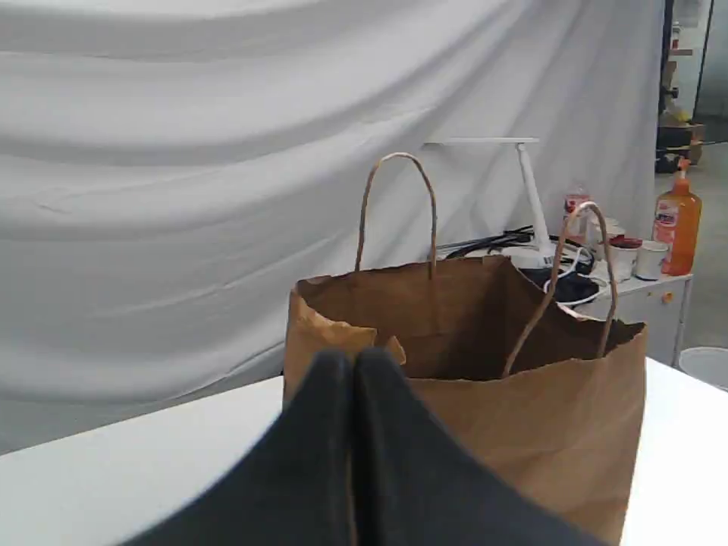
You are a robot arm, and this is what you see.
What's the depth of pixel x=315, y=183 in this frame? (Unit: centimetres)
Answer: Close to 142.1 centimetres.
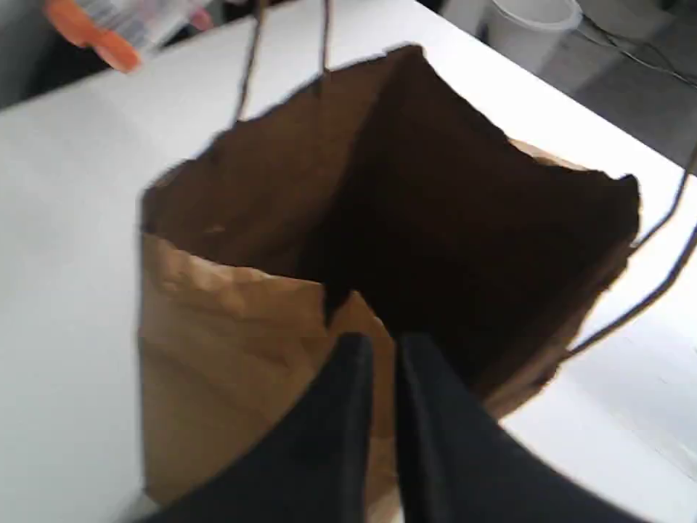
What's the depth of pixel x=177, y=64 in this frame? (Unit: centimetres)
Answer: Close to 74.6 centimetres.
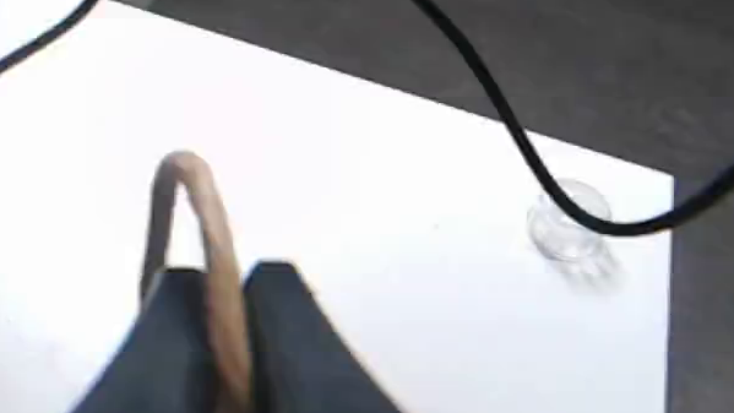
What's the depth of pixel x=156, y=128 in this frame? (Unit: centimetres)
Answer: Close to 67.8 centimetres.
